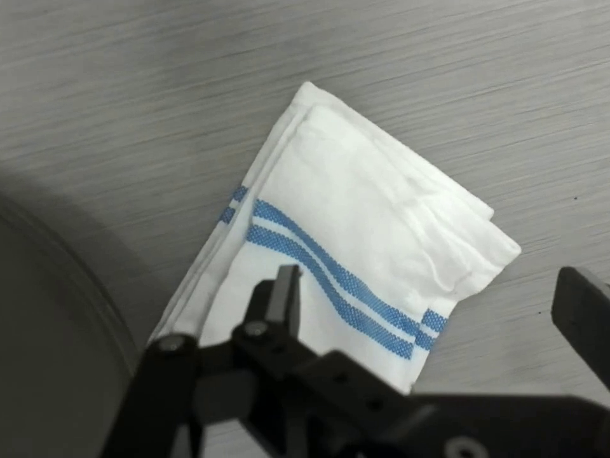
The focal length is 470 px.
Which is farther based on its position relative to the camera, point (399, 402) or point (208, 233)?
point (208, 233)

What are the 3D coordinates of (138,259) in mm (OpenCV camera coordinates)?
(-96, 18, 278)

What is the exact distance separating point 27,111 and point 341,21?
171mm

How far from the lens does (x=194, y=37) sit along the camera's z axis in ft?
0.81

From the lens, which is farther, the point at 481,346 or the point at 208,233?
the point at 481,346

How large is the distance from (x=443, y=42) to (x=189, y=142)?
148 millimetres

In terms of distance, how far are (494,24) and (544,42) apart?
31mm

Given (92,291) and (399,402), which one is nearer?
(399,402)

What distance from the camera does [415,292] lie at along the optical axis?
268 mm

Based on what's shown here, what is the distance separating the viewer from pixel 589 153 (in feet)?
0.87

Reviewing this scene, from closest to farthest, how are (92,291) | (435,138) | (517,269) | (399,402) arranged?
(399,402)
(92,291)
(435,138)
(517,269)

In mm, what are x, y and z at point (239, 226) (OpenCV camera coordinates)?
(-36, -2, 263)

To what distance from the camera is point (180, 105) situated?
255 millimetres

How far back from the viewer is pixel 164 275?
0.28m

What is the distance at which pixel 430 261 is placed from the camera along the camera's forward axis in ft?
0.86

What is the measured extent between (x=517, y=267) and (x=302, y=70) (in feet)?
0.58

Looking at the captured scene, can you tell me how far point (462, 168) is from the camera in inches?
10.50

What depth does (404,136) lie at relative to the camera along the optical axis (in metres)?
0.26

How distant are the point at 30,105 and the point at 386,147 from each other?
0.19m

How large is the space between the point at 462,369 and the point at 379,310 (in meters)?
0.08

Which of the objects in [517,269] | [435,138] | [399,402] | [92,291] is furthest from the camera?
[517,269]

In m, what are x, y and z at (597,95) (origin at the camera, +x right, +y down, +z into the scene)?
(0.168, -0.077, 0.257)

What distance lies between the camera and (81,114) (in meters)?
0.26
